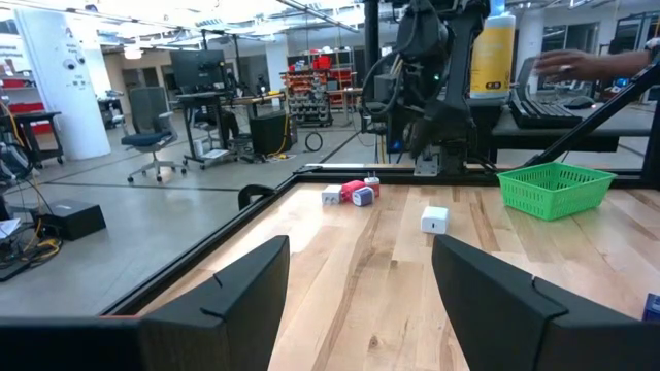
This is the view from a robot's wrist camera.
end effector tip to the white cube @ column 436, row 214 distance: 44.0 centimeters.
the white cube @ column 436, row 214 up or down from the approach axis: Down.
